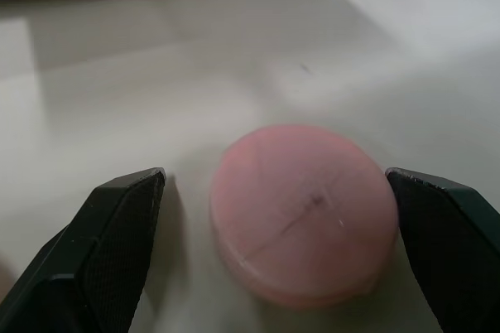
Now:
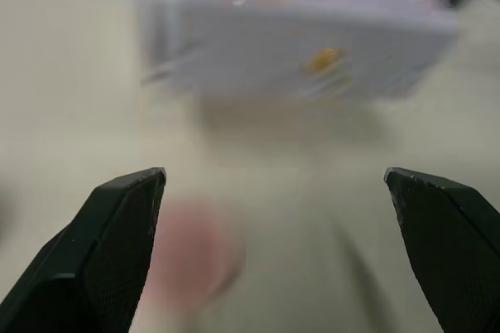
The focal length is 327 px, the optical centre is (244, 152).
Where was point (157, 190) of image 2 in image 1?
on the gripper
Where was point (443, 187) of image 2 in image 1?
on the gripper
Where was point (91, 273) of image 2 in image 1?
on the gripper
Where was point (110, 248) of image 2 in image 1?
on the gripper
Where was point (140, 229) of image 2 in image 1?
on the gripper
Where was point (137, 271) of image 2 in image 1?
on the gripper
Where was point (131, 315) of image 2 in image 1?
on the gripper
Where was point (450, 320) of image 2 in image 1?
on the gripper
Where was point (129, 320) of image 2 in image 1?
on the gripper
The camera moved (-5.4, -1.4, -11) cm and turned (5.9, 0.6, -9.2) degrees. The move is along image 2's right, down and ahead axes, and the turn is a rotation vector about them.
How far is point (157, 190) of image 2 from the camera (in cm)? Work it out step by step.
In image 1: it moves with the camera, so can't triangulate
Depth ≈ 9.5 cm
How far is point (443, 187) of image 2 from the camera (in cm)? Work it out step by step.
In image 1: it moves with the camera, so can't triangulate
Depth ≈ 7.6 cm
